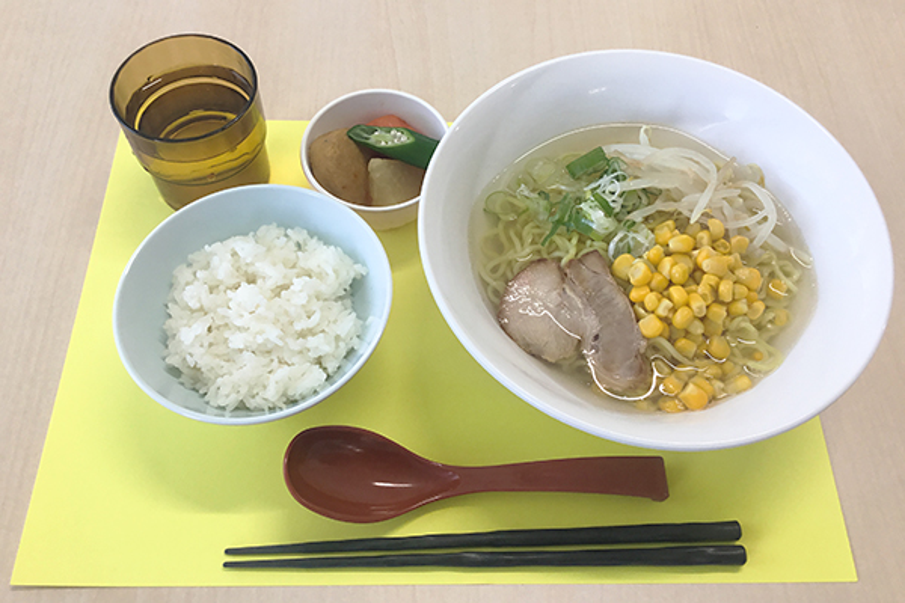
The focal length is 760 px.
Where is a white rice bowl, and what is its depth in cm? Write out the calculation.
Position in the image: (252, 311)
Opposite edges: (116, 350), (388, 260)
Size in the image = √((388 − 116)² + (350 − 260)²) = 287 px
True size ≈ 12.9 cm
Distance = focal length × true size / size in the image = 760 × 12.9 / 287 = 34.2 cm
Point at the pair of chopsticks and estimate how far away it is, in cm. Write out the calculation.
Position in the image: (518, 540)
Opposite edges: (223, 563), (744, 549)
Size in the image = √((744 − 223)² + (563 − 549)²) = 521 px
True size ≈ 22.0 cm
Distance = focal length × true size / size in the image = 760 × 22.0 / 521 = 32.1 cm
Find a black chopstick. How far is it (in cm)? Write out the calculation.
Position in the image: (513, 558)
Opposite edges: (228, 563), (744, 554)
Size in the image = √((744 − 228)² + (563 − 554)²) = 516 px
True size ≈ 21.7 cm
Distance = focal length × true size / size in the image = 760 × 21.7 / 516 = 32.0 cm
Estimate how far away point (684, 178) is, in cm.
37.3
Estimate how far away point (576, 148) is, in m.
0.393
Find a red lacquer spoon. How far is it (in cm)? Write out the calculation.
Position in the image: (420, 481)
Opposite edges: (284, 472), (664, 478)
Size in the image = √((664 − 284)² + (478 − 472)²) = 380 px
True size ≈ 16.7 cm
Distance = focal length × true size / size in the image = 760 × 16.7 / 380 = 33.4 cm
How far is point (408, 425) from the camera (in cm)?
35.5
